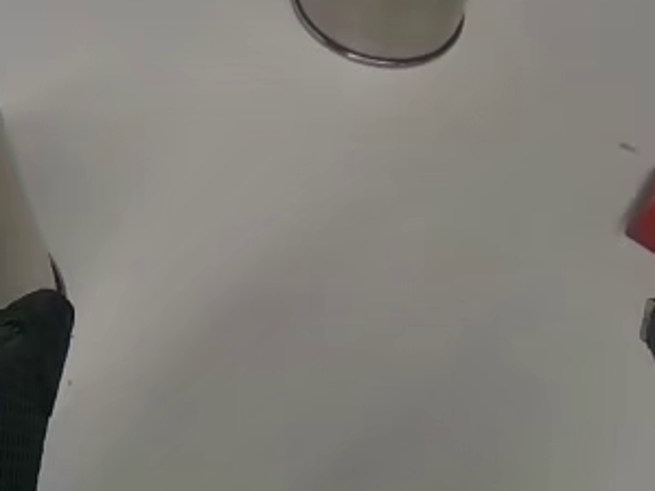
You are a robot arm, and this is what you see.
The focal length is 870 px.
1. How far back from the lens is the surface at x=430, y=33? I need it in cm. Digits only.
26.7
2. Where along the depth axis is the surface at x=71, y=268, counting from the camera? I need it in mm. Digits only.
218
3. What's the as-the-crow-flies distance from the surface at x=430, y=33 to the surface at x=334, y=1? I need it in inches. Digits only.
1.3
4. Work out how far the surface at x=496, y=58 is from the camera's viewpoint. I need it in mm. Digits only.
282
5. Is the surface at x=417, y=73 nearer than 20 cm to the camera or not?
no
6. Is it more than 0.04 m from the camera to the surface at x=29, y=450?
yes
